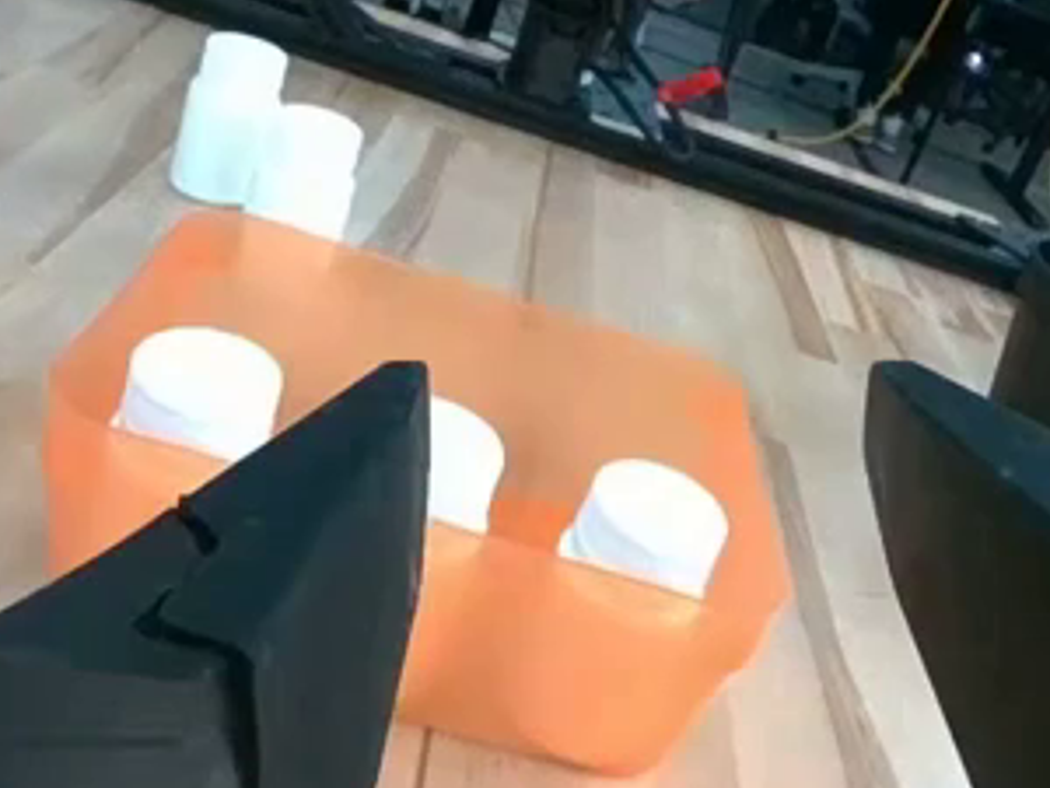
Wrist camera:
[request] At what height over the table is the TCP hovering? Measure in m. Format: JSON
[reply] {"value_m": 0.181}
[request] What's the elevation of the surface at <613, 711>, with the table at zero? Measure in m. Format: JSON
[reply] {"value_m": 0.027}
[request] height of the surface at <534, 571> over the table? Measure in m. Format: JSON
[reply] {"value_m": 0.063}
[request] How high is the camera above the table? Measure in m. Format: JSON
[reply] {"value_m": 0.235}
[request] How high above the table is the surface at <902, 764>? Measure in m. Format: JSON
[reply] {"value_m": 0.000}
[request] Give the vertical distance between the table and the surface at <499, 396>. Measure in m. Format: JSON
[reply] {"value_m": 0.033}
